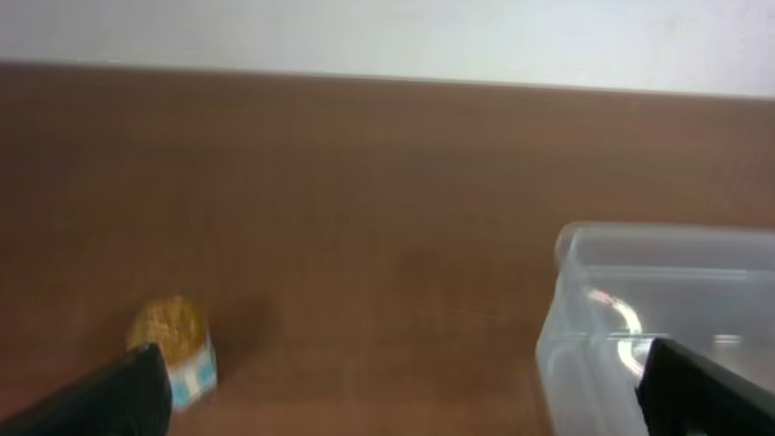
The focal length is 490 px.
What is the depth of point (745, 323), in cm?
33.9
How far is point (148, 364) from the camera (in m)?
0.087
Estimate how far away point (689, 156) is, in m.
0.556
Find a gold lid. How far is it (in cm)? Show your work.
Position in the image: (169, 326)
Edges: (139, 314), (203, 344)
Span in pixels = sqrt((203 - 139)**2 + (344 - 314)**2) = 71 px
Real span ~ 3.9 cm
Depth = focal length * real span / span in pixels = 490 * 3.9 / 71 = 26.9 cm
